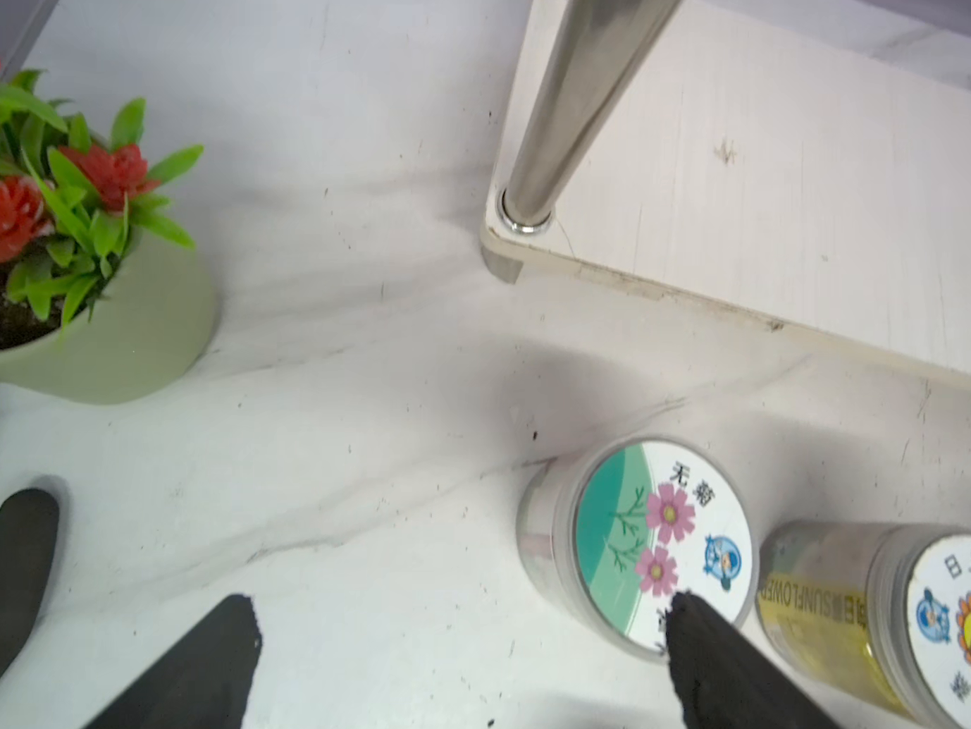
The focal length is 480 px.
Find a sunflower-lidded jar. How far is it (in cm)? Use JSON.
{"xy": [914, 615], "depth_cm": 19.8}
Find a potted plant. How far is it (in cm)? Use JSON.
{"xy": [22, 268], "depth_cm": 16.6}
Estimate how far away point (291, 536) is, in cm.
25.2
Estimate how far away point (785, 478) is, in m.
0.30
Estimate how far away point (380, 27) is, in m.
0.35
